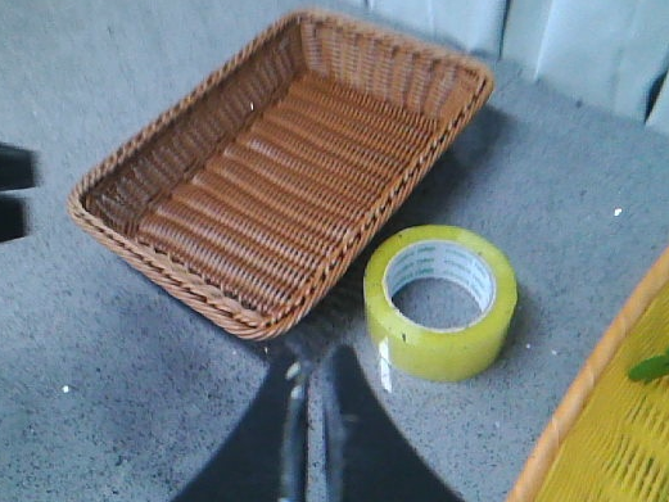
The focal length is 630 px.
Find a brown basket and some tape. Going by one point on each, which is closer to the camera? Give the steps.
Brown basket: at (243, 202), depth ~ 58.6 cm
Tape: at (446, 253), depth ~ 50.2 cm
Comparison: 50.2 < 58.6
Closer: tape
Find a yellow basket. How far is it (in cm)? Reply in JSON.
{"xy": [619, 465], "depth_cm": 40.2}
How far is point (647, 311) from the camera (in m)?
0.416
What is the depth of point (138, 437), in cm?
46.5
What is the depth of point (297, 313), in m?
0.450
